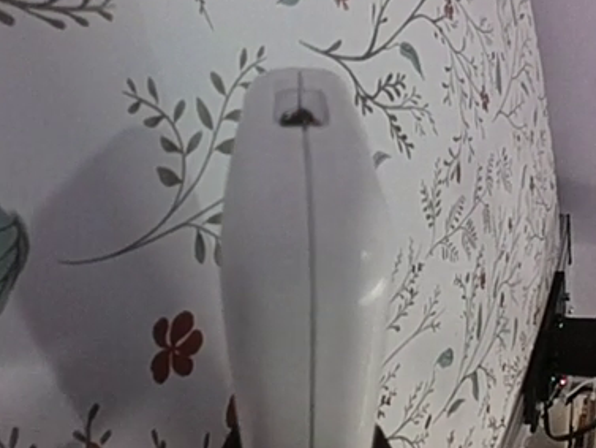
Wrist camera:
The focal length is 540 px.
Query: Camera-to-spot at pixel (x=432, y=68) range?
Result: 25.3 centimetres
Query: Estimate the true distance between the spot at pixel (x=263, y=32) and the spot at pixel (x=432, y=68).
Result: 13.4 centimetres
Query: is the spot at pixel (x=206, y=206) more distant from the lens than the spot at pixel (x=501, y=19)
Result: no
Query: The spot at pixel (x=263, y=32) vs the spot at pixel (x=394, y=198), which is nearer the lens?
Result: the spot at pixel (x=263, y=32)
